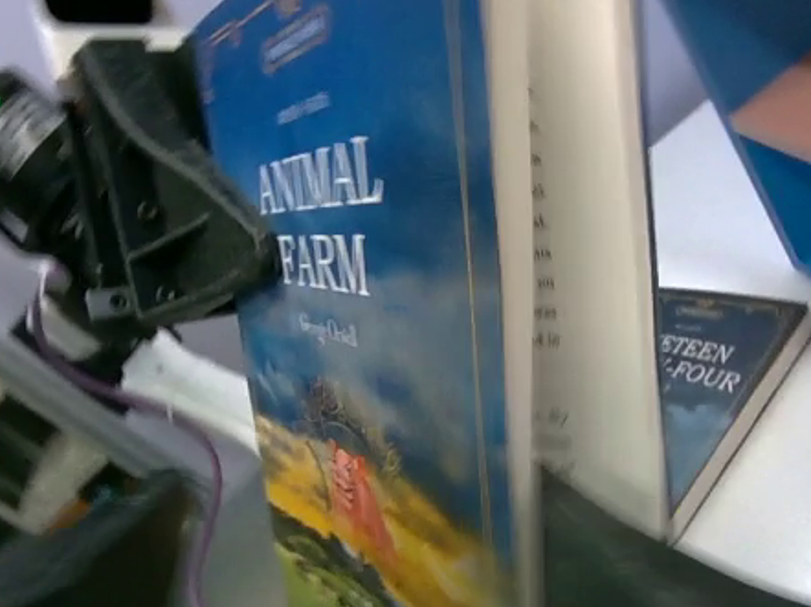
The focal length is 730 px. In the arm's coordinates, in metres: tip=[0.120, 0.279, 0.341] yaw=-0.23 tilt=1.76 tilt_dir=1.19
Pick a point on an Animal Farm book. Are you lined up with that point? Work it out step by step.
Animal Farm book: pixel (342, 65)
Spot straight below the gripper: (361, 490)
Error right in the image ≈ 0.044 m (as if seen from straight overhead; perspective puts the point's pixel left of the landing spot)
Error up in the image ≈ 0.041 m
Image right, in the arm's axes = (cos(yaw), sin(yaw)) = (cos(-0.23), sin(-0.23)) = (0.974, -0.228)
Image up, in the arm's axes = (-sin(yaw), cos(yaw)) = (0.228, 0.974)
Move = error right · image right + error up · image up = 0.044 · (0.974, -0.228) + 0.041 · (0.228, 0.974) = (0.052, 0.030) m
Goal = tip + move = (0.120, 0.279) + (0.052, 0.030) = (0.172, 0.309) m
Distance to move = √(0.052² + 0.030²) = 0.060 m
Lined up (within 0.02 m)? 0.060 ≥ 0.02, so no
